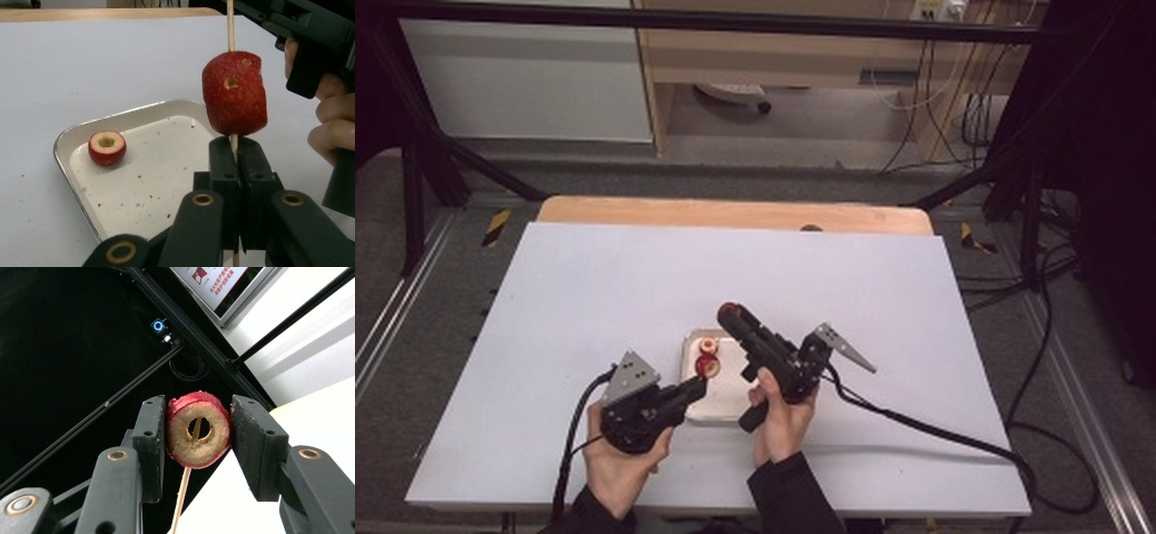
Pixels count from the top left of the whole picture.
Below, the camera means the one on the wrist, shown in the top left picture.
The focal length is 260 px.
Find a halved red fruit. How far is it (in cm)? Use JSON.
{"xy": [108, 147], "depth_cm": 20.5}
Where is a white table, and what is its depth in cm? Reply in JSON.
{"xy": [42, 72], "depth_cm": 28.4}
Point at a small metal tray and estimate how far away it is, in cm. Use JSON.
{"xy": [74, 140], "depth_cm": 21.6}
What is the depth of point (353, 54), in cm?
11.0
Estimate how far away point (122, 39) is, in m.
0.38
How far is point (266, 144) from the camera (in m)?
0.29
